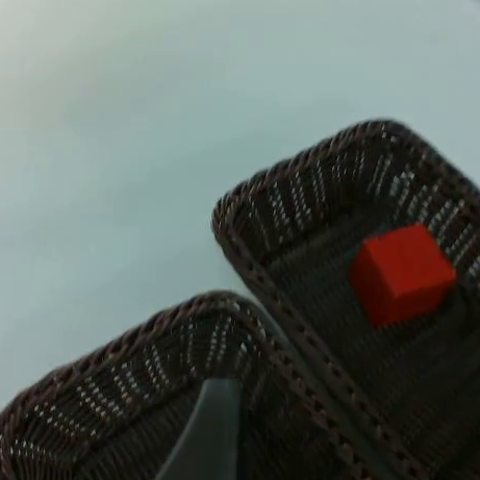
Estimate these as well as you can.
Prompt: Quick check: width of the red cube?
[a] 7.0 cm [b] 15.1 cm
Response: a

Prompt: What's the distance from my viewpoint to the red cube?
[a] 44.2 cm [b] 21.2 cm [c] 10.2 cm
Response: a

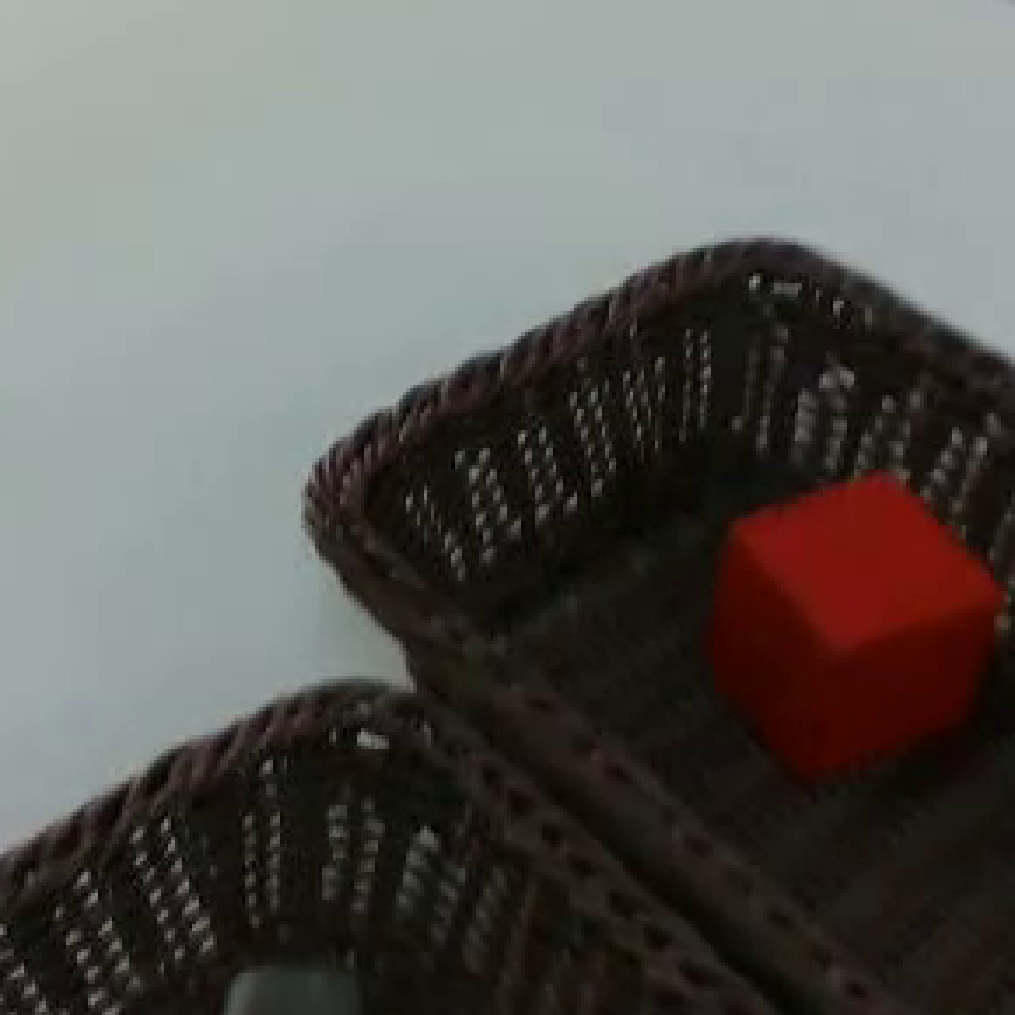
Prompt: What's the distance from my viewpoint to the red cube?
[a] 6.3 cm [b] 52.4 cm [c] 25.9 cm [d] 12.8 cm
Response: b

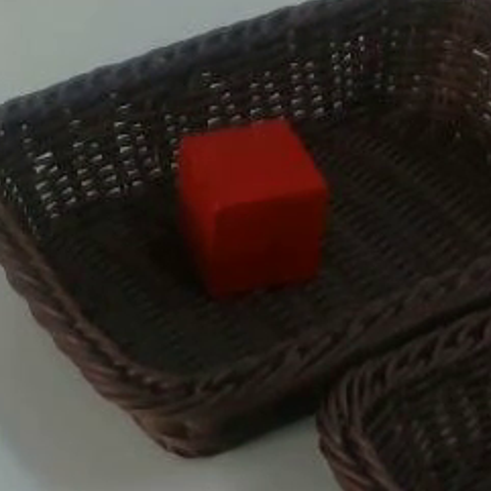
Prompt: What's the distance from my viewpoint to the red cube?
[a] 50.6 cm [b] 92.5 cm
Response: a

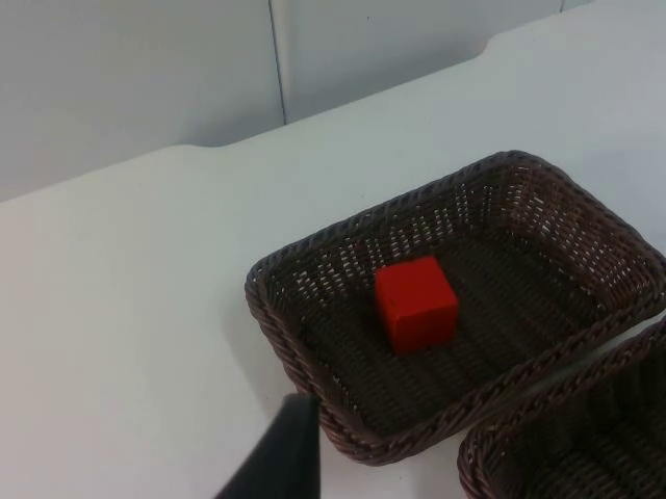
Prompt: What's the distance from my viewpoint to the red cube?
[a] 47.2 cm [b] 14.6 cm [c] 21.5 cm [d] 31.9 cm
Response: a

